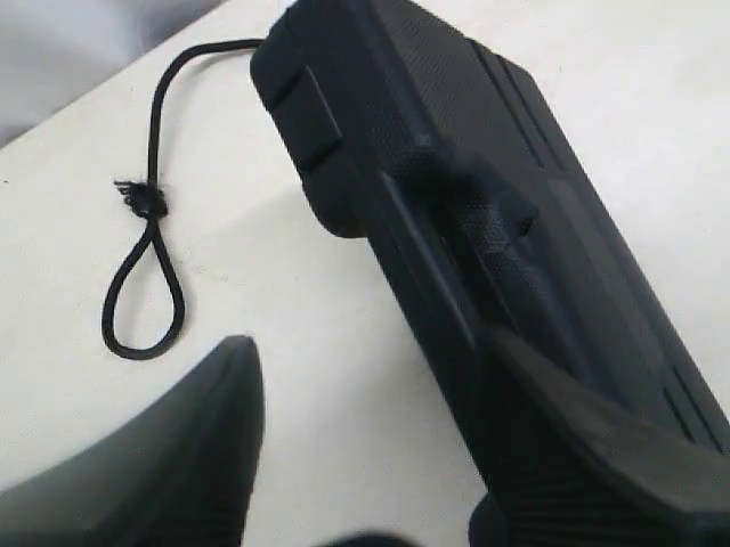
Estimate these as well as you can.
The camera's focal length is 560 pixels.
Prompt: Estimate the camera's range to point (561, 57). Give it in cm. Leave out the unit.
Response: 38.5

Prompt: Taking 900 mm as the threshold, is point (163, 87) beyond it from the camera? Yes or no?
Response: no

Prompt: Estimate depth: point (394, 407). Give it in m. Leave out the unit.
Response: 0.359

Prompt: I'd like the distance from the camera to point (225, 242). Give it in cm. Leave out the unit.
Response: 39.1

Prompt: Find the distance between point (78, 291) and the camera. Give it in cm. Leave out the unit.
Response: 39.9

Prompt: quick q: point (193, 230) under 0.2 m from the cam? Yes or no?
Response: no

